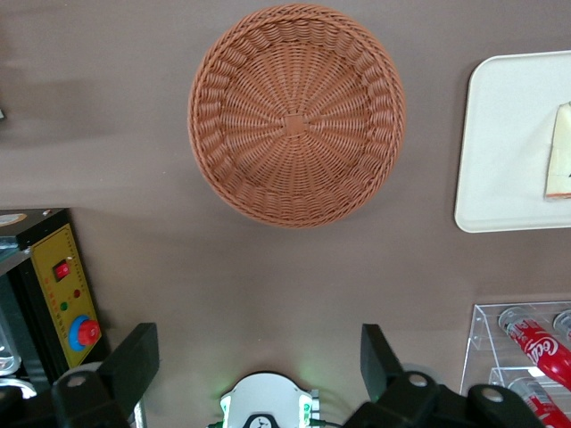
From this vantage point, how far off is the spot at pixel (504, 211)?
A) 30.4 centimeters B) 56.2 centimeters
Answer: B
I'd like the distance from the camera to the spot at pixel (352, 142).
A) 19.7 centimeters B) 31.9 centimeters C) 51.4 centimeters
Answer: C
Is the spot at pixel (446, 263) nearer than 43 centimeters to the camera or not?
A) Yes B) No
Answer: B
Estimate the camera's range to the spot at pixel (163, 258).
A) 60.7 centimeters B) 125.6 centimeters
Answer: A
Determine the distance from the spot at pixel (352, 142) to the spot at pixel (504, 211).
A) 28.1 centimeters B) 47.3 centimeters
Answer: A
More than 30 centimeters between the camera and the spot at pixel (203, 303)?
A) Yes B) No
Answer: A
